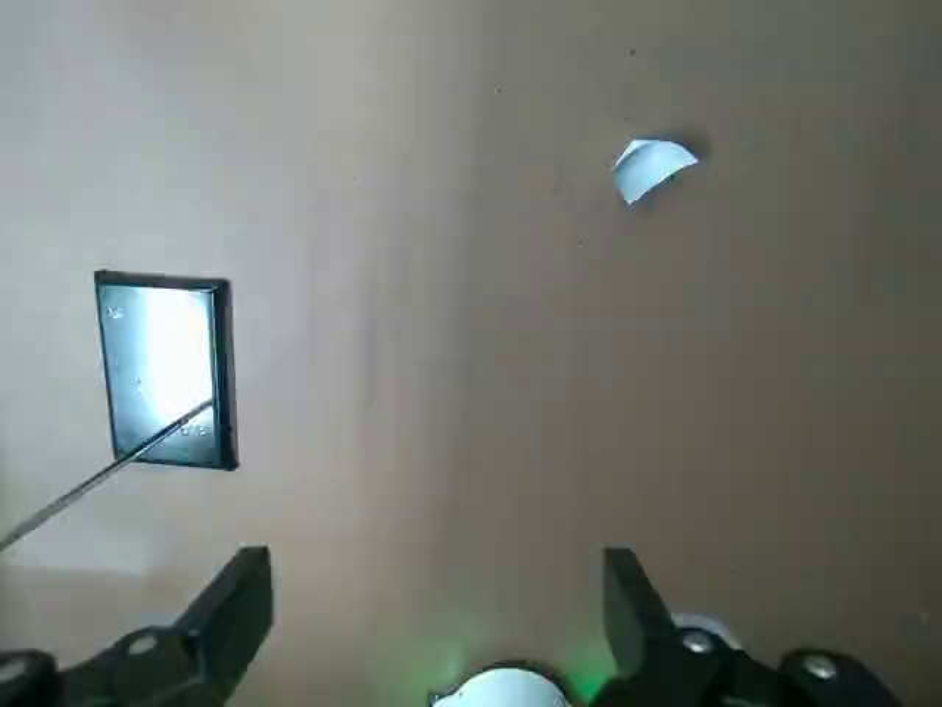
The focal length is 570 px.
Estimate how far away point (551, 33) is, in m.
0.498
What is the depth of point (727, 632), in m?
0.663
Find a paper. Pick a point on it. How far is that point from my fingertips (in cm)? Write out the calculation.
Where the fingertips would meet: pixel (441, 555), depth ≈ 15.6 cm
Paper: pixel (649, 165), depth ≈ 51.5 cm
Forward = object depth - fingertip depth = 51.5 - 15.6 = 35.9 cm
Right of the fingertips ≈ 16.9 cm
Down from the fingertips ≈ -22.7 cm
Distance = sqrt(forward^2 + right^2 + down^2) = sqrt(35.9^2 + 16.9^2 + (-22.7)^2) = 45.7 cm
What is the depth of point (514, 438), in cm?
60.4
